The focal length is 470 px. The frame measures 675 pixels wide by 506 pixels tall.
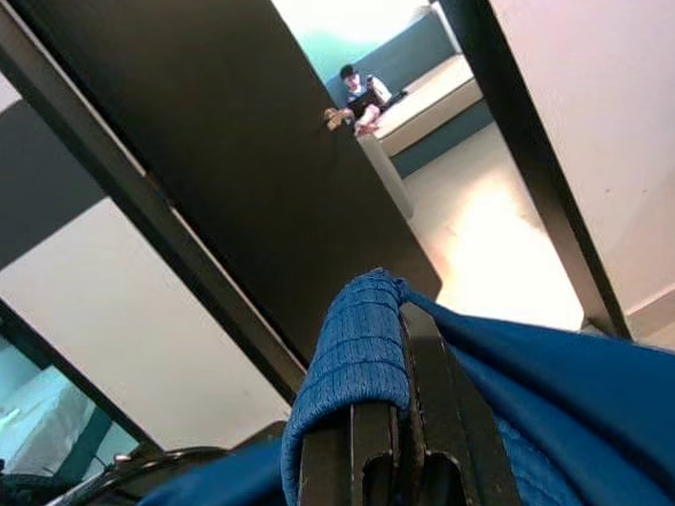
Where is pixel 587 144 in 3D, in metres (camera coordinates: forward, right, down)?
(0.932, 0.517, -0.225)

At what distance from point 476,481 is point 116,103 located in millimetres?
1081

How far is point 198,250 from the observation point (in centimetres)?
100.8

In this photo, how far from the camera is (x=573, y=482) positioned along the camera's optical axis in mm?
82

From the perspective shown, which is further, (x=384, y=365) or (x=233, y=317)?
(x=233, y=317)

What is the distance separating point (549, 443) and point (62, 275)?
99.8 cm

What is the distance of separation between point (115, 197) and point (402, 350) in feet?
3.001

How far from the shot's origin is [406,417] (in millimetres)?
70

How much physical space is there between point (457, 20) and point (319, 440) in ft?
3.393

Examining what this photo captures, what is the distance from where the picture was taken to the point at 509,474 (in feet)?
0.209

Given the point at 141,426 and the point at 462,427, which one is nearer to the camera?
the point at 462,427

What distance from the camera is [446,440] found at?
0.066m

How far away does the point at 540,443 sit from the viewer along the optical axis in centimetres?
8.7

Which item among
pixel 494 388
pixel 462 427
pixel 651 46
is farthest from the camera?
pixel 651 46

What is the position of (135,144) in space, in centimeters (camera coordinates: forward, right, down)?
(97.3, -42.8, -23.0)

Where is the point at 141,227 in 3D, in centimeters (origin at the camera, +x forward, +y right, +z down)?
(89.8, -38.3, -5.1)

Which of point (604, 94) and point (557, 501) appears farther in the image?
point (604, 94)

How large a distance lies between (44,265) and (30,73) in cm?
35.0

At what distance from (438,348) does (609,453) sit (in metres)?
0.040

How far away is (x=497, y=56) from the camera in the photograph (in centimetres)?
88.2

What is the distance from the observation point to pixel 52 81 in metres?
0.845

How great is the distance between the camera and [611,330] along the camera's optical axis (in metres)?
1.097

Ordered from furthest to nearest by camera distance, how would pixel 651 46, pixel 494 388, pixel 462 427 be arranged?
pixel 651 46 → pixel 494 388 → pixel 462 427
